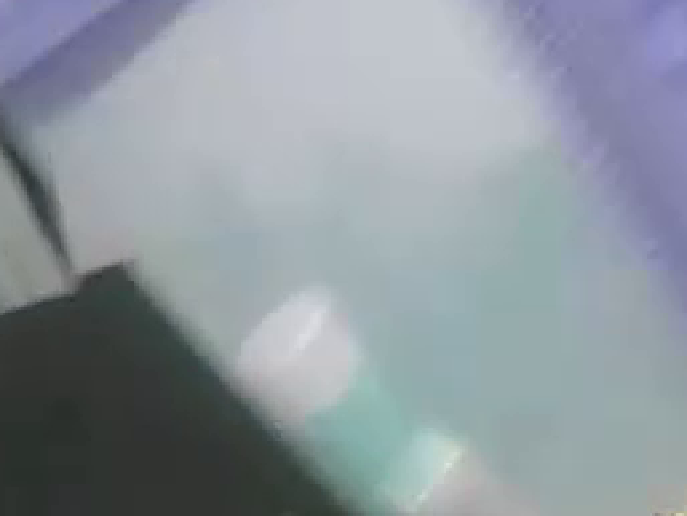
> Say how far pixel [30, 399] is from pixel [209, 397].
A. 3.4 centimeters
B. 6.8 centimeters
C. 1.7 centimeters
B
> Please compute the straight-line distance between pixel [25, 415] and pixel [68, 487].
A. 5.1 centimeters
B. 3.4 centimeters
A
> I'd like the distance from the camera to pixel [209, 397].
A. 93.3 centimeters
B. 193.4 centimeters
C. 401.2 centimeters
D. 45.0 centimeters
D
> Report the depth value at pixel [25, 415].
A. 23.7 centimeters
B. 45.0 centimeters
B
